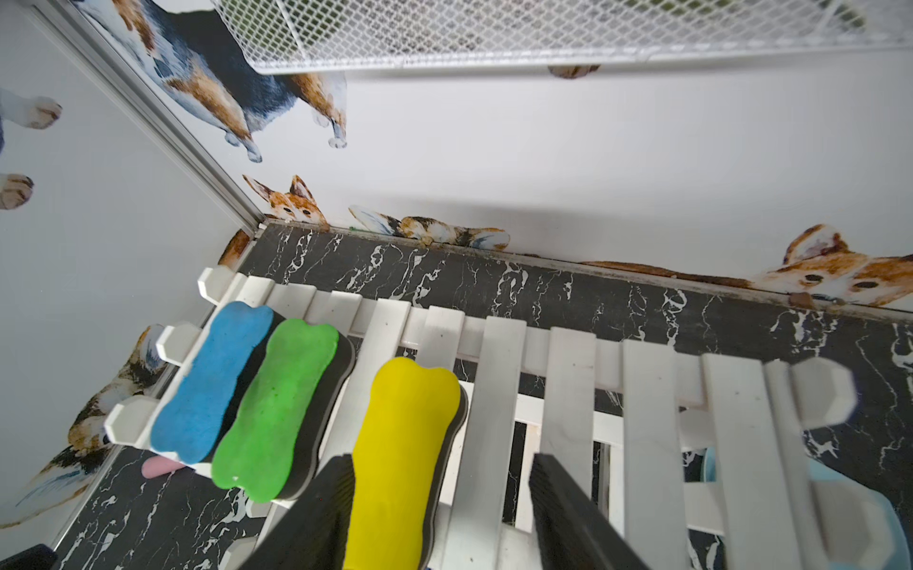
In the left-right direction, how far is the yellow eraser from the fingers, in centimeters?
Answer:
left 2.0 centimeters
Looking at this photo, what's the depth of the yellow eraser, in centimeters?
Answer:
10.9 centimeters
